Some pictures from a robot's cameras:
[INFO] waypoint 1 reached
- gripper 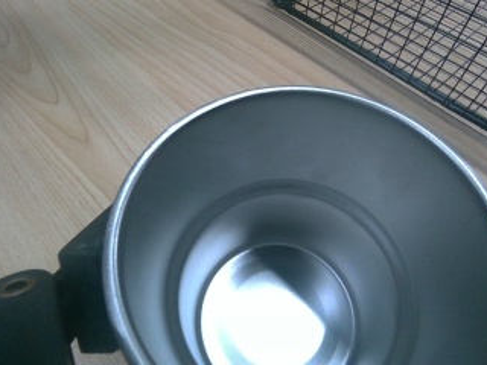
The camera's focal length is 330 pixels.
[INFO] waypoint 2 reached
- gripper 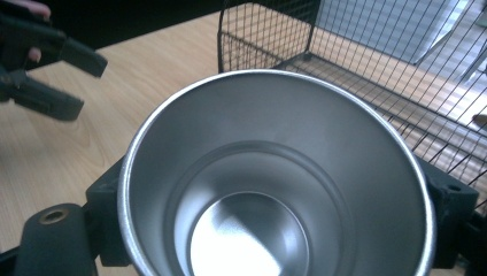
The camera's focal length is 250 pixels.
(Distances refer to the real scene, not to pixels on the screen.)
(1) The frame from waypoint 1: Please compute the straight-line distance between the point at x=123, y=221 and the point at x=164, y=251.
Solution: around 0.021 m
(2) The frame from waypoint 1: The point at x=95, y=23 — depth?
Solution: around 0.258 m
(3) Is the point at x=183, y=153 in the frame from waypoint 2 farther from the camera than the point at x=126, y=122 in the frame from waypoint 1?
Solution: no
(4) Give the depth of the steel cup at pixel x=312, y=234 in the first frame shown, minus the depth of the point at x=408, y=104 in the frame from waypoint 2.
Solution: -0.258 m
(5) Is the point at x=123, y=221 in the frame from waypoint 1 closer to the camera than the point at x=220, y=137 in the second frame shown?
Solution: yes
